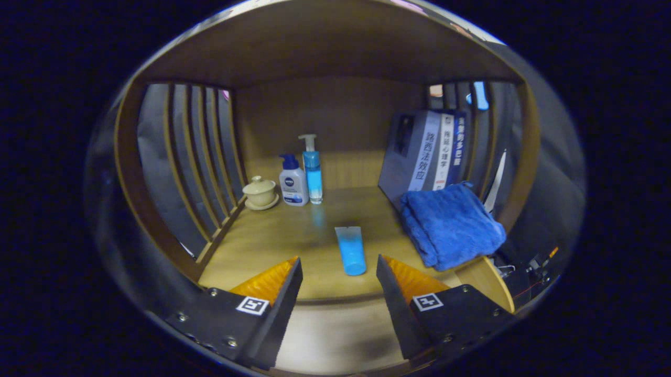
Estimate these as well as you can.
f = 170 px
The 3D distance between the lidded cup at [260, 192] and the folded blue towel at [450, 225] comes to 38.2 cm.
In camera coordinates, the lidded cup at [260, 192] has a depth of 35.9 cm.
Comparing the wooden countertop at [272, 235] with the folded blue towel at [450, 225], the nearer to the camera is the folded blue towel.
The blue pump bottle at [312, 168] has a depth from the camera of 37.4 cm.
Between the white pump bottle at [293, 180] and the light blue tube at [350, 250], the one that comes first in depth is the light blue tube.
The camera sees the point at [351, 289] at a depth of 19.7 cm.
